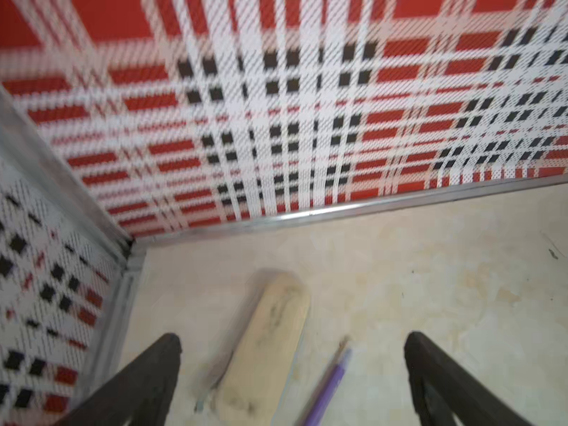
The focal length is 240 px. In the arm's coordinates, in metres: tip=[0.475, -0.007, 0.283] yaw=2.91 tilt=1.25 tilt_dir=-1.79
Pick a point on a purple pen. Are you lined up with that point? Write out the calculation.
Purple pen: pixel (336, 376)
Going straight down, the gripper lands at: (299, 424)
Offset right in the image ≈ 0.049 m
Offset up in the image ≈ 0.045 m
Image right, in the arm's axes = (cos(yaw), sin(yaw)) = (cos(2.91), sin(2.91)) = (-0.973, 0.230)
Image up, in the arm's axes = (-sin(yaw), cos(yaw)) = (-0.230, -0.973)
Move = offset right · image right + offset up · image up = 0.049 · (-0.973, 0.230) + 0.045 · (-0.230, -0.973) = (-0.058, -0.033) m
New position = tip + move = (0.475, -0.007) + (-0.058, -0.033) = (0.417, -0.040) m
Distance to move = √((-0.058)² + (-0.033)²) = 0.067 m
Lined up (within 0.02 m)? 0.067 ≥ 0.02, so no
